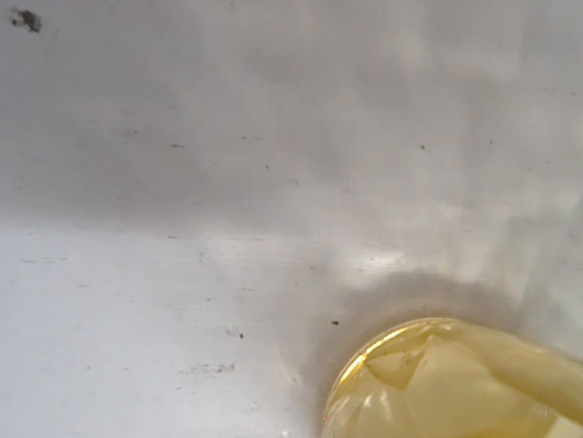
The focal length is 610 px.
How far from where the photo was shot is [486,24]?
15.1cm

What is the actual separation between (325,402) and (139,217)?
0.06 metres

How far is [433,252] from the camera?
15.6cm

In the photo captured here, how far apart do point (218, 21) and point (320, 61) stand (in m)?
0.03

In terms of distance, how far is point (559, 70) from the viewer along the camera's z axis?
153mm

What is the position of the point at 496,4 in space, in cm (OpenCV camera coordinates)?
(5.0, -4.8, 15.0)

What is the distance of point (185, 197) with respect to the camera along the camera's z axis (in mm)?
149

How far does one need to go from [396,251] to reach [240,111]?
50mm

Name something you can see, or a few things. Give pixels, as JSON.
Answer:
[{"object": "yellow glass", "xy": [454, 423]}]

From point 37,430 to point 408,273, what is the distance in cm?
9.9

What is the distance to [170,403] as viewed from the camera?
15.4 cm

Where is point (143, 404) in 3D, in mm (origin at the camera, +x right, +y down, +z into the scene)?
(-37, 44, 153)

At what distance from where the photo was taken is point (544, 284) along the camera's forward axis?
16.0 cm

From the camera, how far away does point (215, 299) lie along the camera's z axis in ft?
0.50

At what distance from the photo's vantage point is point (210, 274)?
15.1 centimetres
